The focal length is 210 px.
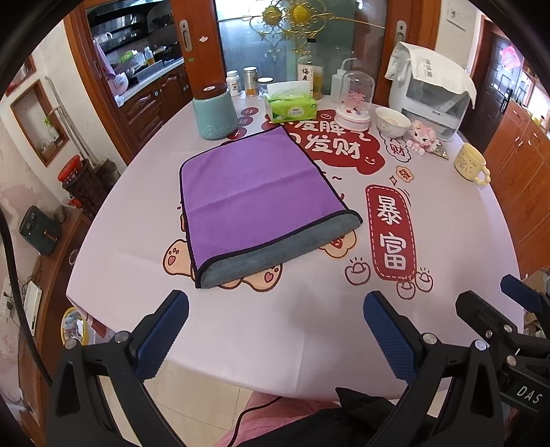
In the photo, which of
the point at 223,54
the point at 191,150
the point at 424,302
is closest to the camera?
the point at 424,302

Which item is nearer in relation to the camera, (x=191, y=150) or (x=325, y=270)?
(x=325, y=270)

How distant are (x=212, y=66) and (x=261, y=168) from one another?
24.18 inches

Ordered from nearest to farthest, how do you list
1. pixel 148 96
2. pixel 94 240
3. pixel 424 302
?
pixel 424 302
pixel 94 240
pixel 148 96

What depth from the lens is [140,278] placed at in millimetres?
325

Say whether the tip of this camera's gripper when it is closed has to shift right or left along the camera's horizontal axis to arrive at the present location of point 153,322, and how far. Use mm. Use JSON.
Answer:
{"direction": "left", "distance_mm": 54}

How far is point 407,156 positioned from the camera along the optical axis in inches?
18.33

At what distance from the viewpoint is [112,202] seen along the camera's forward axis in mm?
432

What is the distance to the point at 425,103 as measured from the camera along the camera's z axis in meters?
0.437

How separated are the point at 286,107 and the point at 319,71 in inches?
9.61

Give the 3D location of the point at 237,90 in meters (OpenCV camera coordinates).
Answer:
(-0.137, -0.539, 0.662)

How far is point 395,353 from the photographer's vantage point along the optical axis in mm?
71

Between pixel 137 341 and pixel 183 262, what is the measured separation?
0.961 feet

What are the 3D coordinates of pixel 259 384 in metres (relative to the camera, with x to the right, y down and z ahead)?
(-0.019, 0.211, 0.240)

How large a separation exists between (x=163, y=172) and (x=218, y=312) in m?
0.376

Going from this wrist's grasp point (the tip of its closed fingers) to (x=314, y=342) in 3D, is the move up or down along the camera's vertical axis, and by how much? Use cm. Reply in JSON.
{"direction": "down", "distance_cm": 12.0}

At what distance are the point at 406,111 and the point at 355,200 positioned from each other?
42.3 centimetres

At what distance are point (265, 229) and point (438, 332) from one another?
0.361 m

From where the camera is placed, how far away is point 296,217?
370 millimetres

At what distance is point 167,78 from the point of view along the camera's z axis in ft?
4.154

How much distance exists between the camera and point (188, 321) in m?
0.288

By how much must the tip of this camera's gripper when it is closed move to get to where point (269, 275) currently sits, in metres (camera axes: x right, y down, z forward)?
(-0.006, 0.031, 0.193)

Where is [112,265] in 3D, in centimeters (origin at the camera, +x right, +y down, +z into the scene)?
(-33.3, 6.7, 34.0)

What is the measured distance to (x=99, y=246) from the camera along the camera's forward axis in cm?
36.6

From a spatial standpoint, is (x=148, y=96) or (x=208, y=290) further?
(x=148, y=96)

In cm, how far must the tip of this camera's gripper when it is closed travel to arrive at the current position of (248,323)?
18.7

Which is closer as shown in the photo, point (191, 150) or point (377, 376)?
point (377, 376)
